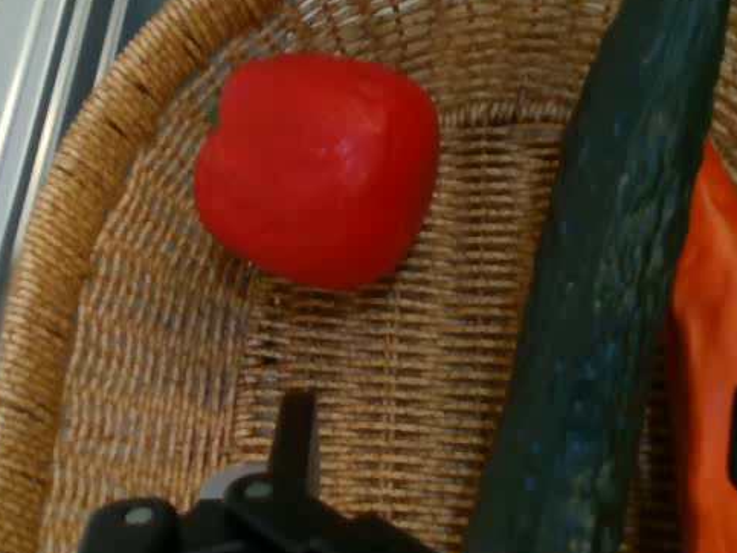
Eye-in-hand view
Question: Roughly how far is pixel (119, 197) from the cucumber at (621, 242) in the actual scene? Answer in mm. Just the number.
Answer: 159

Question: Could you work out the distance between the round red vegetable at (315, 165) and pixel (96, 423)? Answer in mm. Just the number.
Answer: 108

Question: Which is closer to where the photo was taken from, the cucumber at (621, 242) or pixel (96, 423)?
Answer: cucumber at (621, 242)

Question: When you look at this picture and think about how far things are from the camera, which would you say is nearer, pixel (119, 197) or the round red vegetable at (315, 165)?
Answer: round red vegetable at (315, 165)

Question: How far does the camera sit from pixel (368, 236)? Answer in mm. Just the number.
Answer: 266

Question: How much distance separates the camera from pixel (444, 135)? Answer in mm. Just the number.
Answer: 324

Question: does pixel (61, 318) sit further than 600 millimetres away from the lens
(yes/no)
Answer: No.

